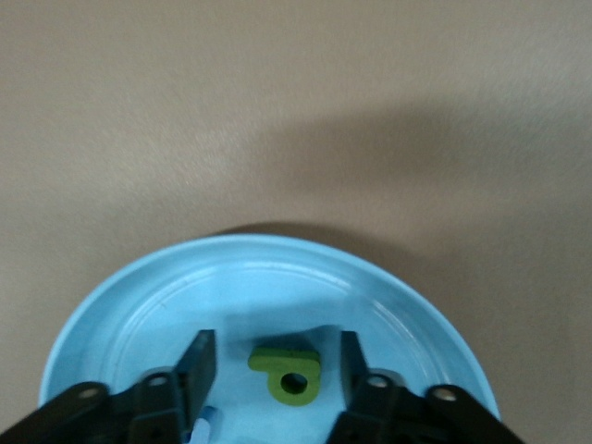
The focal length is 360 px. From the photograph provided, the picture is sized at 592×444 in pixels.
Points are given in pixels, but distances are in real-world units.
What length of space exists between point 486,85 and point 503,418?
15.2 cm

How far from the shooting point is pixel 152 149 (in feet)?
0.524

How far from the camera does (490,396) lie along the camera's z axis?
0.138 meters

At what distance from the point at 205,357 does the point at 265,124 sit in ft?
0.327

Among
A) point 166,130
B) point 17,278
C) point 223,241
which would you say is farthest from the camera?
point 17,278

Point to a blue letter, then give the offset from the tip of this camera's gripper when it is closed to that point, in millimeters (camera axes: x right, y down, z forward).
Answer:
(205, 425), offset (-34, 33, 6)

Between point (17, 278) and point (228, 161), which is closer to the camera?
point (228, 161)

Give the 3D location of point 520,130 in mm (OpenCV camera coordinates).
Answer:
(90, -39, 144)

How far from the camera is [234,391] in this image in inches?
6.87

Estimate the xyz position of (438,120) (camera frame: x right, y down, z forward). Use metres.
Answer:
(0.057, -0.043, 0.146)

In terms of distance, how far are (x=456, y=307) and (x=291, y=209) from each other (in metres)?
0.086

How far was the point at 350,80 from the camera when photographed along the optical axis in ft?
0.480

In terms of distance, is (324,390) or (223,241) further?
(324,390)

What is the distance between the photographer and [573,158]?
14.5 cm

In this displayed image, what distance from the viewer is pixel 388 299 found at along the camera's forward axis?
0.147 meters

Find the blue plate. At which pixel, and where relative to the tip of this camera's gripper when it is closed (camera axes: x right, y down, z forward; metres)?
(269, 268), offset (-0.002, -0.044, -0.007)

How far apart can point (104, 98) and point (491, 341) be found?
20.5 centimetres

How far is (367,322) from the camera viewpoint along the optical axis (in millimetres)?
160

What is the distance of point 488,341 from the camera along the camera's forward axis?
0.532ft
